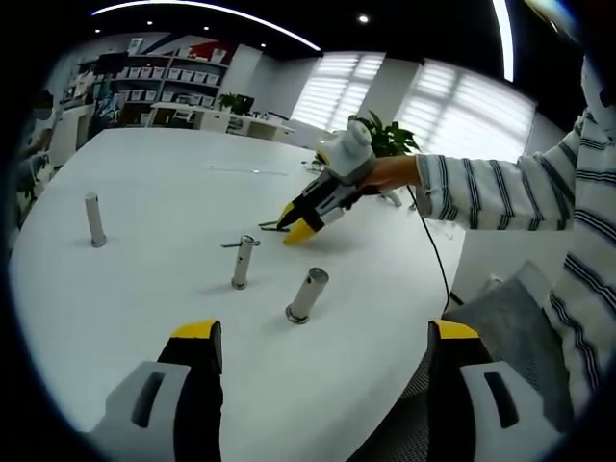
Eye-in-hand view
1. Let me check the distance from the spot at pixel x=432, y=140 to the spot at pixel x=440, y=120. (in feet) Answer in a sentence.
That's roughly 1.0 ft.
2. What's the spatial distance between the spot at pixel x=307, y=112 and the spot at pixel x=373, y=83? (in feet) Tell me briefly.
approx 5.0 ft
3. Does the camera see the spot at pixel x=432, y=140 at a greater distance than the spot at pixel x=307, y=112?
No.
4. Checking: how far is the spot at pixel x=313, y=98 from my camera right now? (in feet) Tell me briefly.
About 11.1 ft from the camera.
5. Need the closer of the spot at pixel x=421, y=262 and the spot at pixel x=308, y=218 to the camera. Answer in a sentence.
The nearer one is the spot at pixel x=308, y=218.
